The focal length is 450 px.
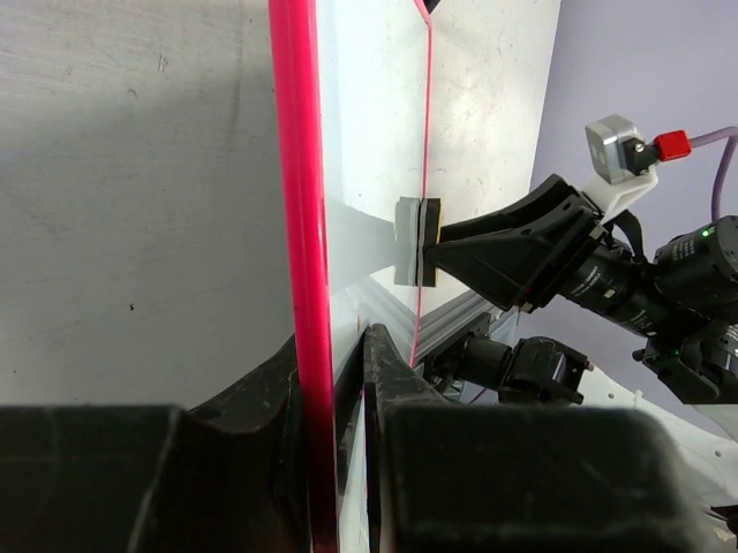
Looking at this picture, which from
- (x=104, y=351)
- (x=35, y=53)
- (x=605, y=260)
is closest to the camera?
(x=35, y=53)

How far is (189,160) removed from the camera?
0.715 ft

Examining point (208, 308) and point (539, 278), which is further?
point (539, 278)

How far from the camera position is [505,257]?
0.354 m

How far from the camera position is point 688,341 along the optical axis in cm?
35.0

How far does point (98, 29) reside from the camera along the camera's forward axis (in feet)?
0.564

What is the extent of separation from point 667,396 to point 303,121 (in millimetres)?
882

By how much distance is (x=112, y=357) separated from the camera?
0.208 metres

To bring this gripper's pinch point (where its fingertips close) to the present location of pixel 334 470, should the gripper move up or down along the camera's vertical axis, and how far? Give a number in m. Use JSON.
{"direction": "down", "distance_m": 0.024}

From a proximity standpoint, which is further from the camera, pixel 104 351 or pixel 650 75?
pixel 650 75

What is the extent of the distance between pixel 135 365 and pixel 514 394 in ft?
1.438

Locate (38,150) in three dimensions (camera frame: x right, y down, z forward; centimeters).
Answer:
(-11.9, -4.8, 16.5)

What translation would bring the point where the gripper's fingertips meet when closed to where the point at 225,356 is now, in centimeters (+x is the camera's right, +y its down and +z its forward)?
(-7.4, 2.8, 11.7)

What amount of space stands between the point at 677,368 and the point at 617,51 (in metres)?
0.538

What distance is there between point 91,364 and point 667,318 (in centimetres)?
39.6

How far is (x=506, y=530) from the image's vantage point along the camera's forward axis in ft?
0.095

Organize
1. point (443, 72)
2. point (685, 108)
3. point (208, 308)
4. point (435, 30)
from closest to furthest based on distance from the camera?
point (208, 308) < point (435, 30) < point (443, 72) < point (685, 108)

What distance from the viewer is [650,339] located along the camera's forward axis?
38.3 centimetres

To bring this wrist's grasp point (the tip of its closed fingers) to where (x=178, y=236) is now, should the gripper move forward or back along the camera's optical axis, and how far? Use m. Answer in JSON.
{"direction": "forward", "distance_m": 0.072}

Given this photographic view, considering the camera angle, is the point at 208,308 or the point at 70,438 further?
the point at 208,308

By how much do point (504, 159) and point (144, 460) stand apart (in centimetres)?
63.1

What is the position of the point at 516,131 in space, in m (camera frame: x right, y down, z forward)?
(0.212, -0.203, 0.614)

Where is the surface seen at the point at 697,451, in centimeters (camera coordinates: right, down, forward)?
(36.4, 18.4, 48.4)

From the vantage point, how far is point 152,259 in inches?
8.40

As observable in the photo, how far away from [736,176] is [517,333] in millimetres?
416

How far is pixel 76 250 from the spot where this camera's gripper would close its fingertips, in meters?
0.120

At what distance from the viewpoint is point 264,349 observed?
0.294 meters
